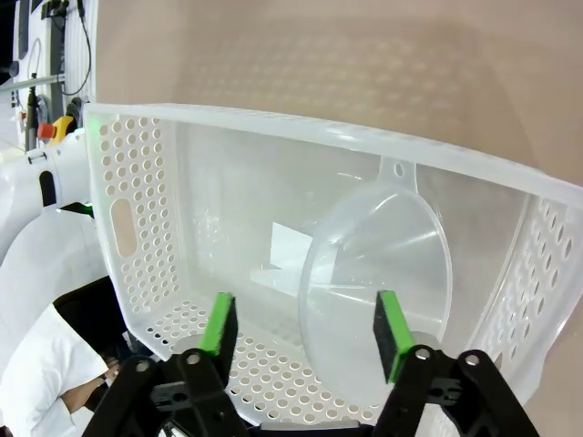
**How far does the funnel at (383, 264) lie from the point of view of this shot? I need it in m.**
0.200 m

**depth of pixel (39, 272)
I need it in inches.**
81.7 in

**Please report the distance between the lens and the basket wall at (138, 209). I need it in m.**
0.259 m

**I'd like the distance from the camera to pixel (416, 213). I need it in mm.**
176 mm

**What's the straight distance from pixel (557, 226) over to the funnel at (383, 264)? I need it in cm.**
11.6 cm

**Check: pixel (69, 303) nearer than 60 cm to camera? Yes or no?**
No

